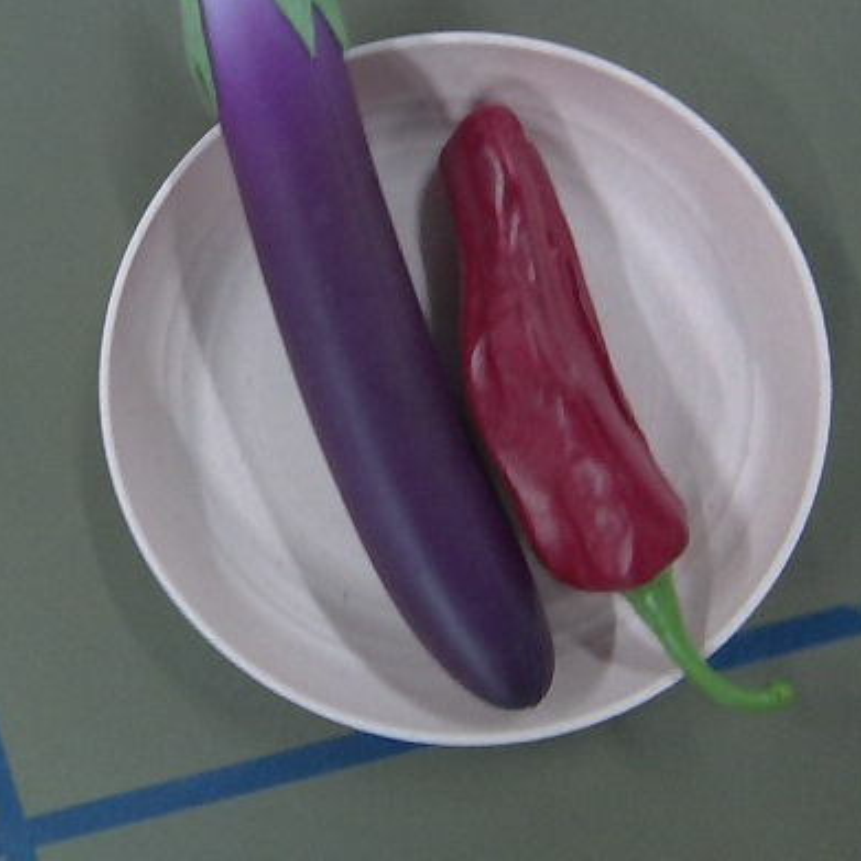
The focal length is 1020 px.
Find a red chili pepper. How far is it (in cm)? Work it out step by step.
Location: (600, 509)
Edge pixels: (443, 152), (688, 674)
Size in the image = √((688 − 443)² + (674 − 152)²) = 577 px
True size ≈ 15.7 cm
Depth = focal length × true size / size in the image = 1020 × 15.7 / 577 = 27.8 cm
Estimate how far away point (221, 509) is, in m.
0.312
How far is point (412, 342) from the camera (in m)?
0.271
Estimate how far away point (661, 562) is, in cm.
26.4
